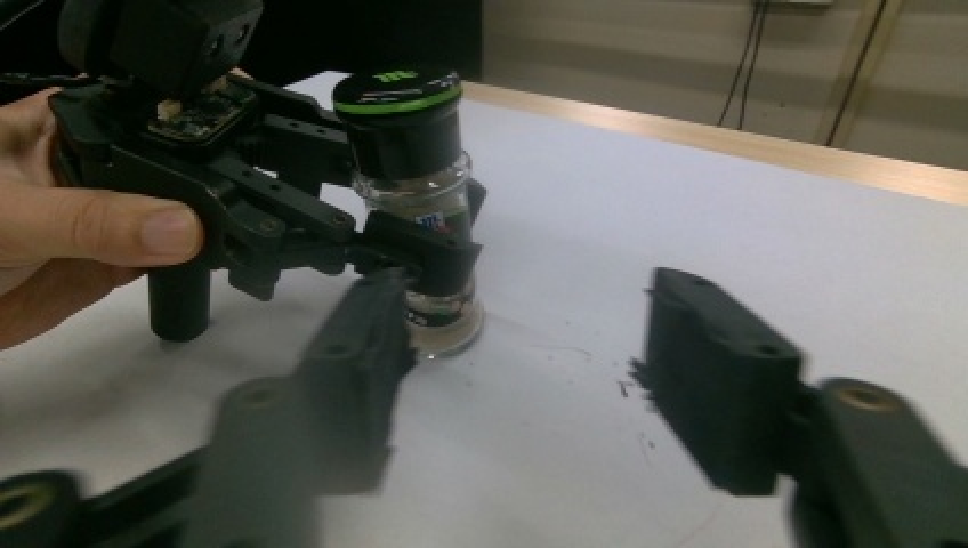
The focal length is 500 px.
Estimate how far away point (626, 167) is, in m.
0.331
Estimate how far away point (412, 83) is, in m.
0.155
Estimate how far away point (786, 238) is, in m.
0.258
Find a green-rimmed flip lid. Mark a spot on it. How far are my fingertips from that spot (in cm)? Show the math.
Where the fingertips would meet: pixel (522, 302), depth: about 11.2 cm
Green-rimmed flip lid: pixel (393, 106), depth: about 14.8 cm
Ahead = object depth - fingertip depth = 14.8 - 11.2 = 3.6 cm
Right of the fingertips: about -3.5 cm
Down from the fingertips: about -5.6 cm
Distance = sqrt(ahead^2 + right^2 + down^2) = sqrt(3.6^2 + (-3.5)^2 + (-5.6)^2) = 7.5 cm
